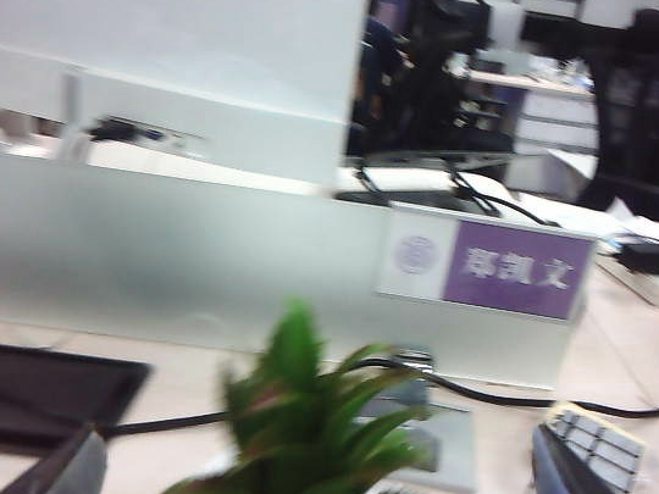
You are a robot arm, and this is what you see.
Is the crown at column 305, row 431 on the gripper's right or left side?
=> I'm going with left.
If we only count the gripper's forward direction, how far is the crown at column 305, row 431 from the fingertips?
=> Around 52 millimeters forward.
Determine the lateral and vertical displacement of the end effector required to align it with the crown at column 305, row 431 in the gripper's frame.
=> Move the gripper 12 millimeters left and 68 millimeters down.
